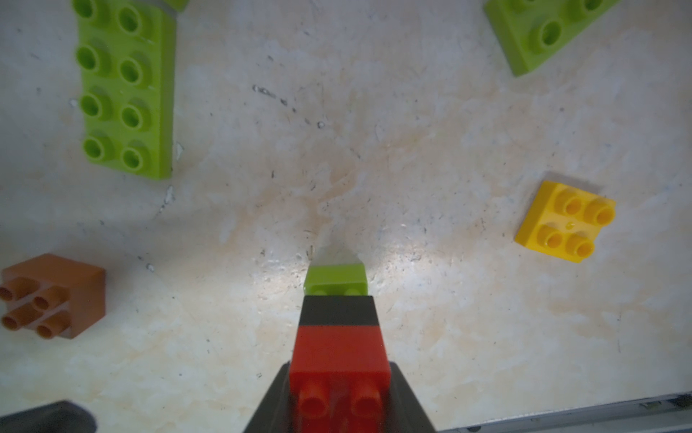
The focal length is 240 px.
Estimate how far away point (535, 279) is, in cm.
13.9
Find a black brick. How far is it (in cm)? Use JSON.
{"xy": [339, 309], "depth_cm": 9.5}
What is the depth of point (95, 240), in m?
0.13
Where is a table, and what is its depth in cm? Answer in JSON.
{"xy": [412, 131], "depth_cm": 11.5}
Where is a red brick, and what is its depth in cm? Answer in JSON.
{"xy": [339, 349], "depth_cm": 7.7}
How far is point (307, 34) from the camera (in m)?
0.10
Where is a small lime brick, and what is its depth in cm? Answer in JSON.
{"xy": [335, 279], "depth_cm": 11.7}
